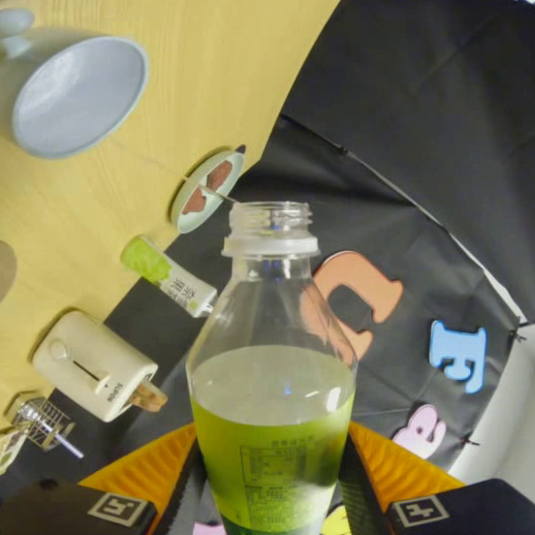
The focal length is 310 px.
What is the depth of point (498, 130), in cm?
58.6
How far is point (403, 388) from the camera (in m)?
0.901
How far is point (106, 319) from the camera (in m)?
0.686
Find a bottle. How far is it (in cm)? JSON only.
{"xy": [273, 361], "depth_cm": 10.2}
